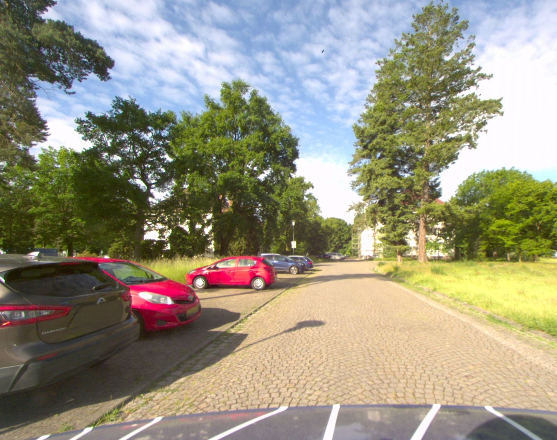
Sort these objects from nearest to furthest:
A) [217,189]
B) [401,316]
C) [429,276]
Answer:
1. [401,316]
2. [429,276]
3. [217,189]

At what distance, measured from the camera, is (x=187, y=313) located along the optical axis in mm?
6323

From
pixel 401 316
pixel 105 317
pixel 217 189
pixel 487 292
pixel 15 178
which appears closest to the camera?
pixel 105 317

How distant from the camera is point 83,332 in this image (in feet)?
11.8

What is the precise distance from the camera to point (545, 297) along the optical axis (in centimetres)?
808

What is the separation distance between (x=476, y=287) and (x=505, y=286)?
2.25m

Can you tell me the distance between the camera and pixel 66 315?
348 cm

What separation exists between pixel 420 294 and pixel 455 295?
7.03ft

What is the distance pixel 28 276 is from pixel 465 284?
48.8 ft

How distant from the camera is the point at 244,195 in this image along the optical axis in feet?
133

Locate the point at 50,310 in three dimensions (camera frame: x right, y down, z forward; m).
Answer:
(-2.21, 0.93, 3.41)

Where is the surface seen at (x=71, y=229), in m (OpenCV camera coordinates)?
(-28.65, 1.89, 49.90)

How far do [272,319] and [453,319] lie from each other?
4647 mm

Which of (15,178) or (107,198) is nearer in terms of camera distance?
(107,198)

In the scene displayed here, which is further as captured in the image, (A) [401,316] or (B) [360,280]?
(B) [360,280]

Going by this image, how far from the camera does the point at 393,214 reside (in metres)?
33.6

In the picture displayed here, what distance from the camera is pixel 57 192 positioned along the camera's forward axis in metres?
50.7

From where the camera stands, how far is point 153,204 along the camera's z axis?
38274mm

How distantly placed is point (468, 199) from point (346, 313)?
55.7 meters

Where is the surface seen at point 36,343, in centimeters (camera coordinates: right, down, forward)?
(-217, 117, 314)

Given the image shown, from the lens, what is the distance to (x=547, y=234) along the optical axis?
3167cm

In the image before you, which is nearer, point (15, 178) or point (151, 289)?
point (151, 289)

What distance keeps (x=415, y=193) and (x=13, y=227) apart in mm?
53866
